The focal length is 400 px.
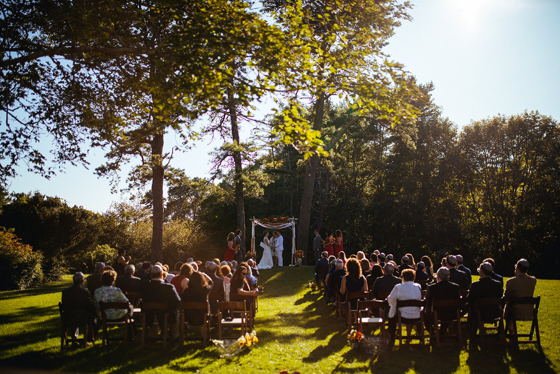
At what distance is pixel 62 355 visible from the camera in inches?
273

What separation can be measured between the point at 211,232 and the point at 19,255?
936 inches

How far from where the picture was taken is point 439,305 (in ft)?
22.9

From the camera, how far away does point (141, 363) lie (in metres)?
6.43

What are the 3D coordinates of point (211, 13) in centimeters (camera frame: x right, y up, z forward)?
(-142, 358, 823)

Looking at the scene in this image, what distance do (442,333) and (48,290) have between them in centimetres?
1761

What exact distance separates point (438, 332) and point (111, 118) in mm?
9034

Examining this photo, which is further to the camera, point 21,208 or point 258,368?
point 21,208

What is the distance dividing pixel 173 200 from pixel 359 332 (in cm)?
1987

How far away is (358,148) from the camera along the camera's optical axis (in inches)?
1572

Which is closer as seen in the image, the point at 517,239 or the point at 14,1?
the point at 14,1

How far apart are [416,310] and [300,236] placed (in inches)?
720

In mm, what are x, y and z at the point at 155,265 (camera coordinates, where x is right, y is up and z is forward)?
(-2497, -1571, 8000)

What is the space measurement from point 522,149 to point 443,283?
30011 millimetres

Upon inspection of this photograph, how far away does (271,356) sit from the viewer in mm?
6930

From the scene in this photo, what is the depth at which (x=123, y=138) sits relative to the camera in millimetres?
14570

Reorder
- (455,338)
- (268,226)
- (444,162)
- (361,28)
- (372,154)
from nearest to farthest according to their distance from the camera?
1. (455,338)
2. (361,28)
3. (268,226)
4. (444,162)
5. (372,154)

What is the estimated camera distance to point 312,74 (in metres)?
8.52

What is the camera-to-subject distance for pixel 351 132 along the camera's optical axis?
35.6m

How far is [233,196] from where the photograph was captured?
31.0 m

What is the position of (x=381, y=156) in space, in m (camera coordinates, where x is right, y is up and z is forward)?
(10.13, 3.00, 39.59)

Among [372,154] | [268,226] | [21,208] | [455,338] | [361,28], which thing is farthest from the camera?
[372,154]

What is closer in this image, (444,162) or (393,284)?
(393,284)
